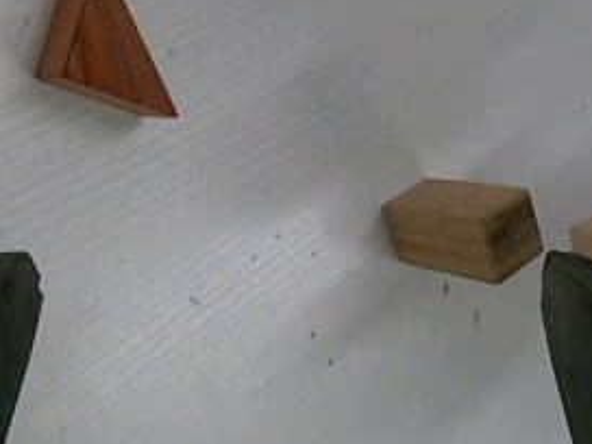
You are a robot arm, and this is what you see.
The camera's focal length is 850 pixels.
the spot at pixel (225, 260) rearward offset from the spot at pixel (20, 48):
5.3 centimetres
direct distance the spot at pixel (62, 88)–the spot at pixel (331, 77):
11.6 centimetres
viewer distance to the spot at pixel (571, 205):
44.8 centimetres
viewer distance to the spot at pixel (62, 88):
28.6 centimetres
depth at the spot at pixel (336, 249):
36.4 centimetres
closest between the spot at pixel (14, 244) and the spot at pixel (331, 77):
the spot at pixel (14, 244)
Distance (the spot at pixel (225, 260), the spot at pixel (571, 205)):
20.8 centimetres
